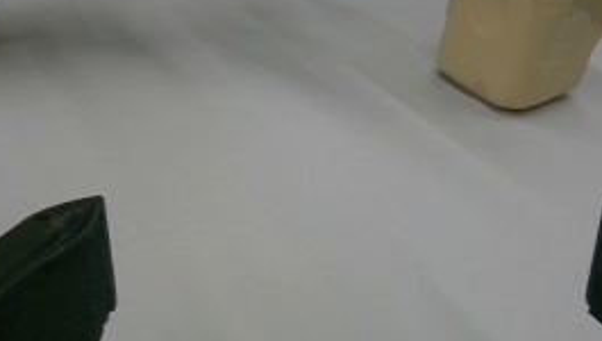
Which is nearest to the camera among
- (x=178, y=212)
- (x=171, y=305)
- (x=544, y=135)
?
(x=171, y=305)

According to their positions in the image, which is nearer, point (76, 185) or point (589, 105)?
point (76, 185)

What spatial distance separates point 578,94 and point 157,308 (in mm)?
318

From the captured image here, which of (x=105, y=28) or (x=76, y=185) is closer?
(x=76, y=185)

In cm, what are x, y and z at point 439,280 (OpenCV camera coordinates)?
(6.0, 4.8, 21.1)

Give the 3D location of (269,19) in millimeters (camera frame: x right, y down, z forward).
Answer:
(-28, -133, 438)

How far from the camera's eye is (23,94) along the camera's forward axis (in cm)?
32.3

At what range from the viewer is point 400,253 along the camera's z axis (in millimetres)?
223

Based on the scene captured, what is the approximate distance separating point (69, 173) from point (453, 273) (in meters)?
0.199

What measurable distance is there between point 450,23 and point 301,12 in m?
0.164

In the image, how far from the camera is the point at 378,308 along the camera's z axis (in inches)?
7.81

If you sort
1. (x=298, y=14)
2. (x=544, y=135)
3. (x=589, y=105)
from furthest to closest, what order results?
(x=298, y=14), (x=589, y=105), (x=544, y=135)

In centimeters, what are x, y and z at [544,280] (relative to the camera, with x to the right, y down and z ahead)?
(10.6, 4.8, 21.3)

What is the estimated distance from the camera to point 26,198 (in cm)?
24.5

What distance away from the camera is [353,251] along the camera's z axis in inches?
8.78

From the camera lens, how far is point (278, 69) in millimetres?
363

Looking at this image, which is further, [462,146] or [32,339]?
[462,146]

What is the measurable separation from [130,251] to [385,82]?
215 mm

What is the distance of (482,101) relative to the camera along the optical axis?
0.337 meters

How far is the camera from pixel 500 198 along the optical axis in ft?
0.841

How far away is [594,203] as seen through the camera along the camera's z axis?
0.838ft

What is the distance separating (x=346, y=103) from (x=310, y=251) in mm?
136

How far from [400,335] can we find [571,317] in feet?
0.238
